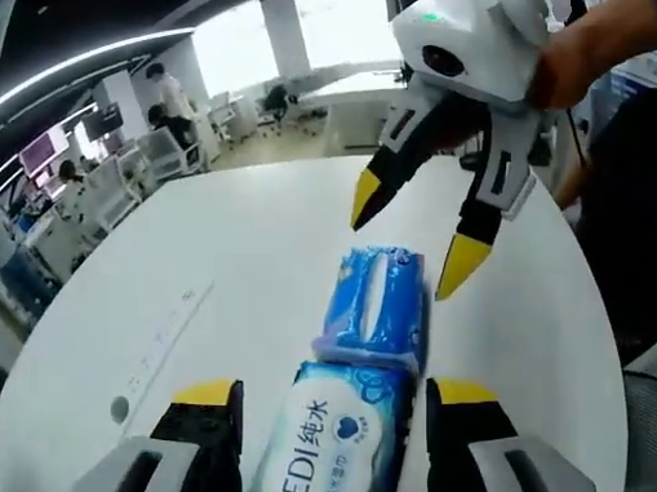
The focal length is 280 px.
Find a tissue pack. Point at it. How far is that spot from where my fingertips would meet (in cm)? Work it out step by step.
Where the fingertips would meet: pixel (321, 371), depth ≈ 12.4 cm
Tissue pack: pixel (373, 317), depth ≈ 23.1 cm
Forward = object depth - fingertip depth = 23.1 - 12.4 = 10.7 cm
Right of the fingertips ≈ 4.3 cm
Down from the fingertips ≈ -0.6 cm
Total distance = √(forward² + right² + down²) = √(10.7² + 4.3² + (-0.6)²) = 11.5 cm
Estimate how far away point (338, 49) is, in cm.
350.4
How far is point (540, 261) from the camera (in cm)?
29.5
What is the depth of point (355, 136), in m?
2.156
